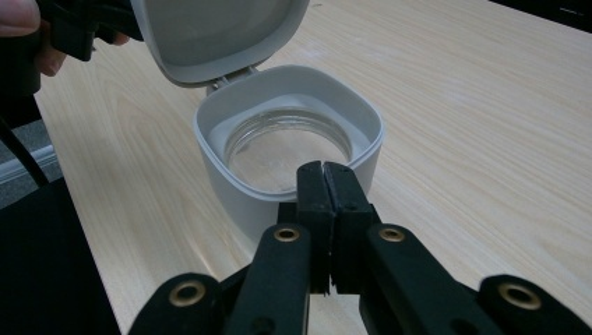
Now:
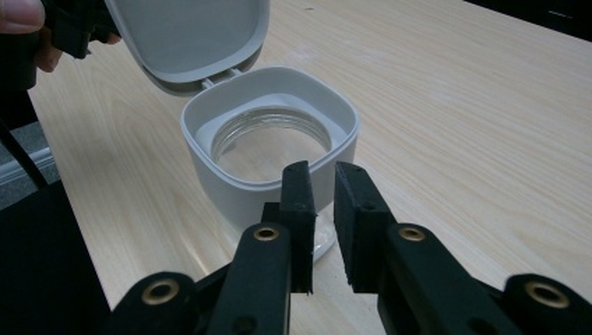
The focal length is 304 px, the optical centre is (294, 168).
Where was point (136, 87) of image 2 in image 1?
[141, 85]
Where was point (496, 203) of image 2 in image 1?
[517, 209]
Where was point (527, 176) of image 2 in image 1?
[549, 181]
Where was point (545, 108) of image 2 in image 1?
[565, 109]
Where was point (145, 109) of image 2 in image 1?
[151, 108]
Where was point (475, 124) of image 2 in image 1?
[492, 126]
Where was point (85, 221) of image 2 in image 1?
[90, 224]
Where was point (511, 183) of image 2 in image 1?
[533, 188]
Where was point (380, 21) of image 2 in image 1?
[391, 18]
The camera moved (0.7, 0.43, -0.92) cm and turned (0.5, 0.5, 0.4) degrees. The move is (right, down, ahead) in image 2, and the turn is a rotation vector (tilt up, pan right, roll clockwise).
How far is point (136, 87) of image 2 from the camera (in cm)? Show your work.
Match in image 1: (141, 85)
Lens distortion: small
Without the rotation = (141, 85) rotated by (-0.5, -0.5, -0.4) degrees = (137, 89)
Parallax in y = 89 − 87 = 2 px, too small to triangulate
Estimated depth ≈ 33.2 cm
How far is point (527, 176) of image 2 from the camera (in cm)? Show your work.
Match in image 1: (549, 181)
Lens distortion: small
Without the rotation = (549, 181) rotated by (-0.5, -0.5, -0.4) degrees = (545, 182)
Parallax in x = 545 − 527 = 18 px
Pixels from centre = 545 − 294 = 251 px
Depth = (focal length × move right − pixels from centre × move ahead) ÷ parallax = (304 × 0.7 − 251 × (-0.92)) ÷ 18 = (212.8 − (-230.92)) ÷ 18 = 443.72 ÷ 18 = 24.7 cm
